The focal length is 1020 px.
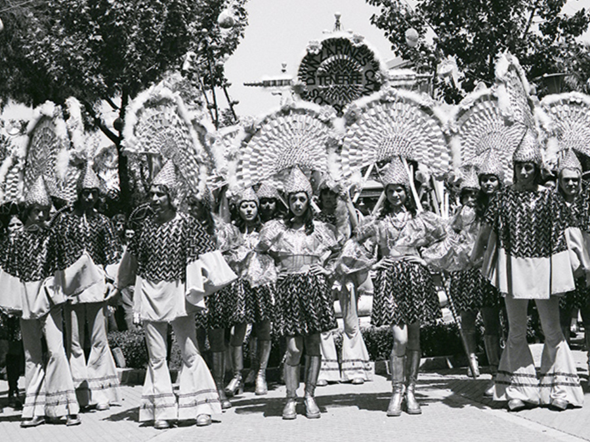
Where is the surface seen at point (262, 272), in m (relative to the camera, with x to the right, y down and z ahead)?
(-0.30, 0.48, 9.51)

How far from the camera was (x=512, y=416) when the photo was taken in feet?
27.1

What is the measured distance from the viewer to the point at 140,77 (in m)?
21.8

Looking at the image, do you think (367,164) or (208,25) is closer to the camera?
(367,164)

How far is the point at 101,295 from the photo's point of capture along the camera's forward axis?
33.3 ft

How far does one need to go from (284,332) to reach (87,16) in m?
14.5

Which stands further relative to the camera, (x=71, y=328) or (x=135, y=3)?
(x=135, y=3)

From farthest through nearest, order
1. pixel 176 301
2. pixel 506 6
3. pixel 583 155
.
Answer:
pixel 506 6 → pixel 583 155 → pixel 176 301

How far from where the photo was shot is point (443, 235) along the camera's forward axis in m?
8.85

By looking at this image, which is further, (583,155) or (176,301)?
(583,155)

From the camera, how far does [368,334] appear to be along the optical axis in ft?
40.7

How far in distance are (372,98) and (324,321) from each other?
206 centimetres

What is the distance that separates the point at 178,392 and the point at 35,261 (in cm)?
190

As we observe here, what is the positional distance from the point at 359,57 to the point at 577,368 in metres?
8.01

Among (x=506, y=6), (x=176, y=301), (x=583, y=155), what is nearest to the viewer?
(x=176, y=301)

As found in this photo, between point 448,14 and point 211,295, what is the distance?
13194 mm

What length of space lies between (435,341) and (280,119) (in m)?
3.91

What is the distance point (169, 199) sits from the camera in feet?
29.2

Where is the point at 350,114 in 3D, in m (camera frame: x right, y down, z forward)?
(0.50, -0.97, 9.26)

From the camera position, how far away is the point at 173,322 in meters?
8.87

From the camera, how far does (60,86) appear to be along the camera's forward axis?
74.6 ft

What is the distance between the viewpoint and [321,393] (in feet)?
34.6

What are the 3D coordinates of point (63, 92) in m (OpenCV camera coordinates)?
(-5.30, -2.94, 23.59)
